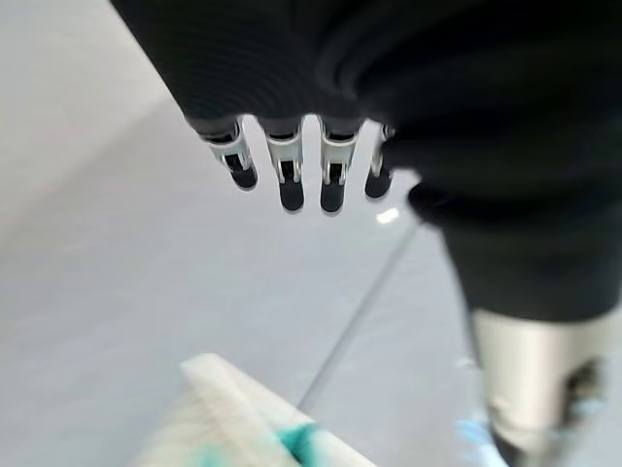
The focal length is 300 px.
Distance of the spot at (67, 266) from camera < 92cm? yes
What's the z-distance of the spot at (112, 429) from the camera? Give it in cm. The depth is 51.8cm.
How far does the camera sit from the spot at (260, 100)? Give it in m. Its depth is about 0.066m.
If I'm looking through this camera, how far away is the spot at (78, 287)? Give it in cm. Depth: 61.6cm.
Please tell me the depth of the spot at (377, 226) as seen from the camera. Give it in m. 0.713m from the camera.
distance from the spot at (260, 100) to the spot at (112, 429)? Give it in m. Estimated: 0.657m.
